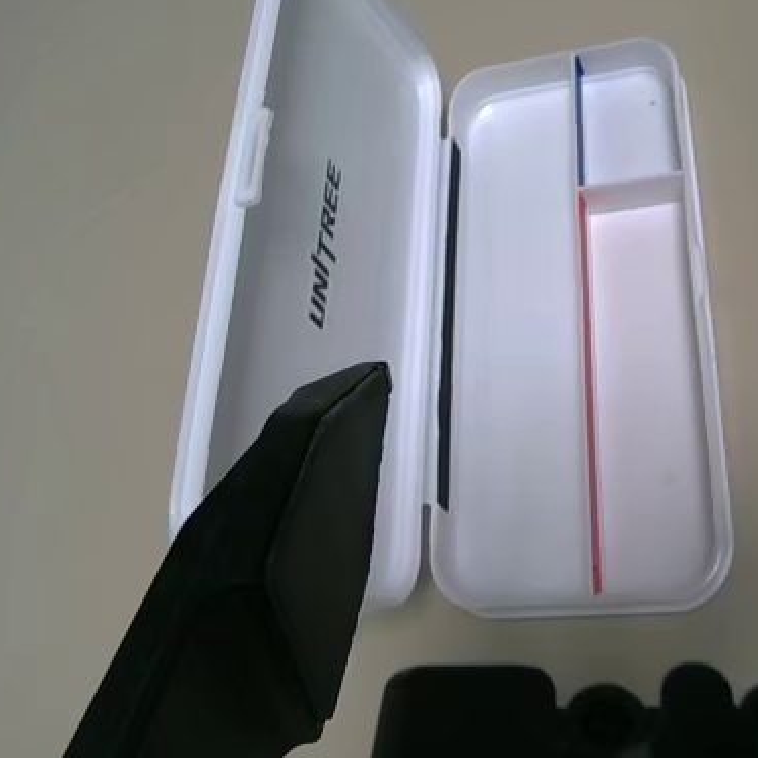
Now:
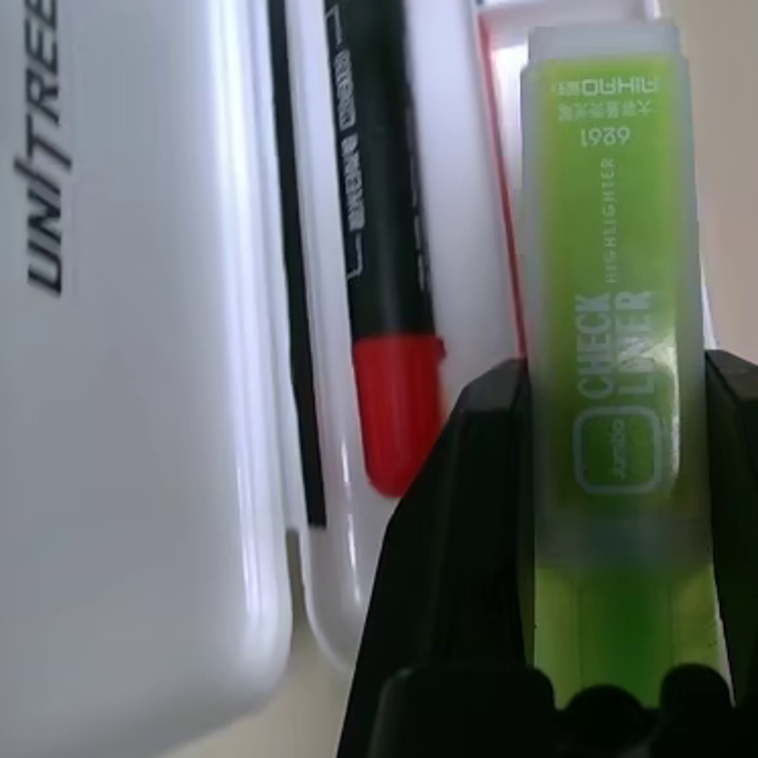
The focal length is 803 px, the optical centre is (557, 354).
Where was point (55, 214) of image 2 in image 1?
[325, 285]
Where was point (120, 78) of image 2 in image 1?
[364, 217]
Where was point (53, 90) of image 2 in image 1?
[333, 220]
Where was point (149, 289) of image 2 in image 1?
[364, 336]
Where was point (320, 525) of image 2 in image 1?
[444, 508]
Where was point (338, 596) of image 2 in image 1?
[450, 559]
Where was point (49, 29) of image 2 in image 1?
[335, 188]
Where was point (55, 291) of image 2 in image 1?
[320, 326]
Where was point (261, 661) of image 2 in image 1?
[398, 579]
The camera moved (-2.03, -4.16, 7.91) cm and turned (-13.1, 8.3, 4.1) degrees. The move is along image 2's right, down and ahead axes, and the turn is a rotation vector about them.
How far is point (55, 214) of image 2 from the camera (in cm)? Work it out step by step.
Same point in image 1: (325, 285)
Lens distortion: small
With the camera's turn undone = (325, 285) rotated by (13.1, -8.3, -4.1) degrees = (166, 107)
Disparity in x = 166 - 55 = 111 px
Pixels from centre = 166 - 557 = -391 px
Depth = (focal length × move right - pixels from centre × move ahead) / disparity = (803 × (-2.03) - (-391) × 7.91) / 111 = (-1630.09 - (-3092.81)) / 111 = 1462.72 / 111 = 13.2 cm
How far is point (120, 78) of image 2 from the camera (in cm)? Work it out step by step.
Same point in image 1: (364, 217)
Lens distortion: small
With the camera's turn undone = (364, 217) rotated by (13.1, -8.3, -4.1) degrees = (199, 25)
Disparity in x = 199 - 120 = 79 px
Pixels from centre = 199 - 557 = -358 px
Depth = (focal length × move right - pixels from centre × move ahead) / disparity = (803 × (-2.03) - (-358) × 7.91) / 79 = (-1630.09 - (-2831.78)) / 79 = 1201.69 / 79 = 15.2 cm
